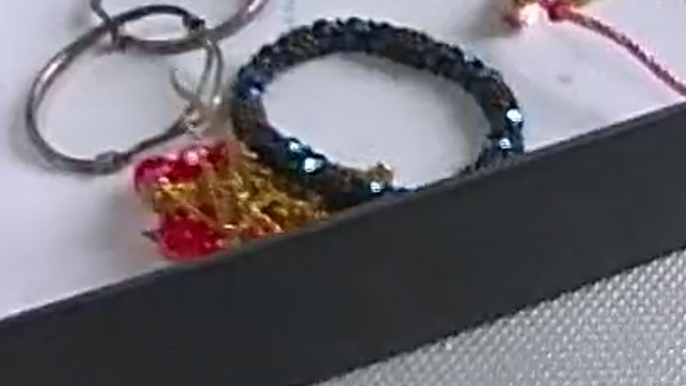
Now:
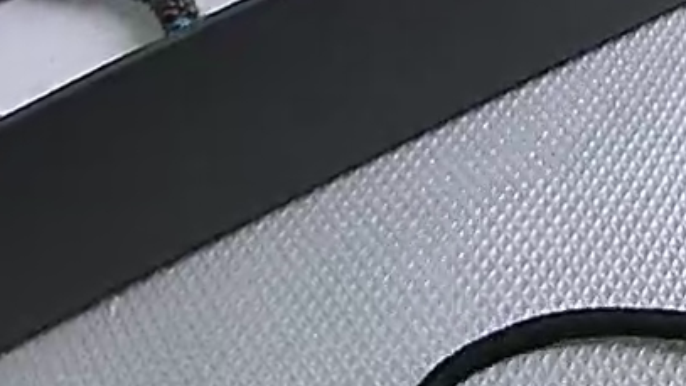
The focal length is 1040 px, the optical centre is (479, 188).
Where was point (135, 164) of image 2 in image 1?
[518, 231]
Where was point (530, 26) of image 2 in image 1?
out of view
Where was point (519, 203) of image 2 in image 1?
out of view
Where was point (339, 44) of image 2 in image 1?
out of view
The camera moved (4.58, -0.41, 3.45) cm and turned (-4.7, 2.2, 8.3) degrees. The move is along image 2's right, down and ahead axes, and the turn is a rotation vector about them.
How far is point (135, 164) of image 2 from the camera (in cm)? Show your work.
In image 1: (518, 231)
Lens distortion: too large to triangulate
Depth: about 13.4 cm
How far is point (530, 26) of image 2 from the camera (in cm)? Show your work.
In image 1: out of view, so can't triangulate
Depth: about 16.1 cm
